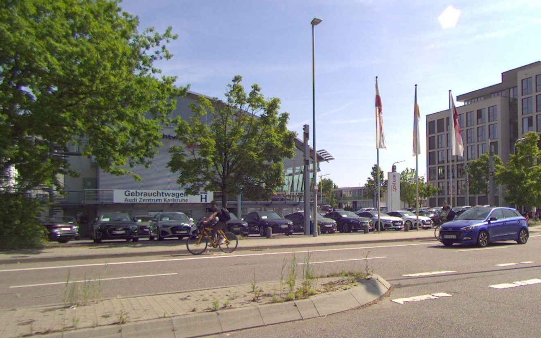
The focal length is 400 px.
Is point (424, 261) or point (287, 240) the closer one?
point (424, 261)

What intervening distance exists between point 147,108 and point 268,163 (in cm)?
575

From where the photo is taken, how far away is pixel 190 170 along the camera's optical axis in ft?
62.9

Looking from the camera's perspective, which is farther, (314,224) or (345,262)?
(314,224)

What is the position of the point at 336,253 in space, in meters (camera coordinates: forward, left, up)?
(11.63, -1.96, -2.40)

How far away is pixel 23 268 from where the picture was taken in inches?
396

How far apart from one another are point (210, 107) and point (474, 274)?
50.2 ft

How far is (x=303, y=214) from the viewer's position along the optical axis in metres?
22.3

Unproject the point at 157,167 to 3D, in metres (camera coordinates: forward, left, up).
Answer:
(35.83, 9.56, 0.10)

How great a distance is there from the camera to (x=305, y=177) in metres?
22.5

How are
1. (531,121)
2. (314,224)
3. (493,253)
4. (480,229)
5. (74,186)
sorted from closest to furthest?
(493,253), (480,229), (314,224), (74,186), (531,121)

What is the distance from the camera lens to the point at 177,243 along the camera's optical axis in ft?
49.8

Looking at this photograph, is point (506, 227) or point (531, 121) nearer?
point (506, 227)

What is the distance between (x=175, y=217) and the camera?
2029 cm

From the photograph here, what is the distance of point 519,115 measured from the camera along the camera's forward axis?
7283cm

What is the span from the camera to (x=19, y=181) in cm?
1750

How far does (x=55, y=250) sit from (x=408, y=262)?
10722 millimetres

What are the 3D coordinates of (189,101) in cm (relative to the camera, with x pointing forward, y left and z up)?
(1790, 339, 277)

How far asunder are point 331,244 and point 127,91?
9.15 m

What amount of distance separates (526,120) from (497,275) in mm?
81356

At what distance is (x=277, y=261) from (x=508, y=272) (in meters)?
5.20

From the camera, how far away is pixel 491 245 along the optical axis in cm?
1299

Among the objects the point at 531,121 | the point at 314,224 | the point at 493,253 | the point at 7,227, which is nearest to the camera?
the point at 493,253
